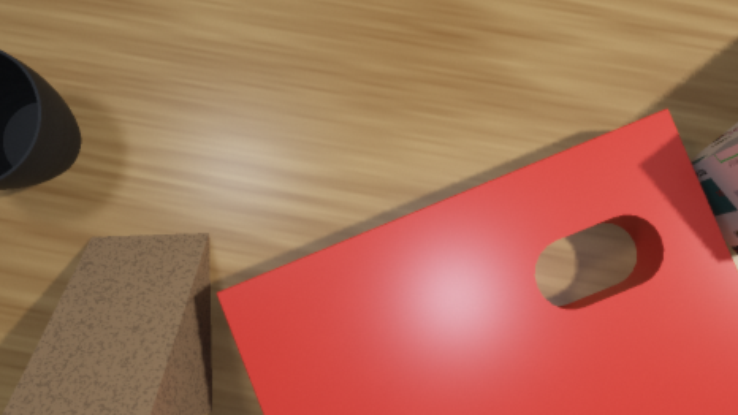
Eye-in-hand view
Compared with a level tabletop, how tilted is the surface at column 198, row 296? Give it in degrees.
Around 90°
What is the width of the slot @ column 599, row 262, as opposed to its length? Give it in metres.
Around 0.028 metres
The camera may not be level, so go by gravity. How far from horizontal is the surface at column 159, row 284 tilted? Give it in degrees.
Around 39°
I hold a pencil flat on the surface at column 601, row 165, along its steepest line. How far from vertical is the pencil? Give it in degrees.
Around 90°
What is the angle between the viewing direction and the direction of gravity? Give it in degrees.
Around 10°
